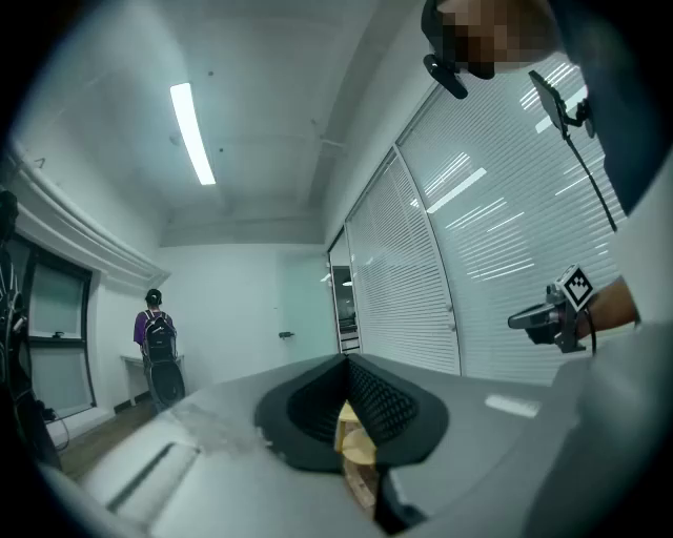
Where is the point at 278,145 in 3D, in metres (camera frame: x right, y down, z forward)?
(-0.810, -1.669, 1.722)

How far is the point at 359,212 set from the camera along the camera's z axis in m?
1.61

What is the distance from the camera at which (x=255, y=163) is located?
74.50 inches

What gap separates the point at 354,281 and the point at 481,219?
4.353 ft

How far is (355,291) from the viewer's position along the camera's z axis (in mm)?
1718

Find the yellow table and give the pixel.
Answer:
(357, 447)

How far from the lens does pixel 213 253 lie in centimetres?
216.2

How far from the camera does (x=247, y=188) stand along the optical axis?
2310 mm

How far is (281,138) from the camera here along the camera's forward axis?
1630mm

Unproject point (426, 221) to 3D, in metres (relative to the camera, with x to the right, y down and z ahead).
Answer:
(0.509, -0.286, 0.834)

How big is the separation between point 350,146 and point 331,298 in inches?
85.11

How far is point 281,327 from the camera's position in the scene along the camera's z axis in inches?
86.05

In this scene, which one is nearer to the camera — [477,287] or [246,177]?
[477,287]

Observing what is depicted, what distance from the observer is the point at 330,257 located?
2.71 metres

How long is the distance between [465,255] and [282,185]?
276.0 cm

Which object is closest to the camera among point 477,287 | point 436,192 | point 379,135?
point 477,287

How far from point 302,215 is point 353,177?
1.47 metres

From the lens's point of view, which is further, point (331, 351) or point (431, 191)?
point (331, 351)
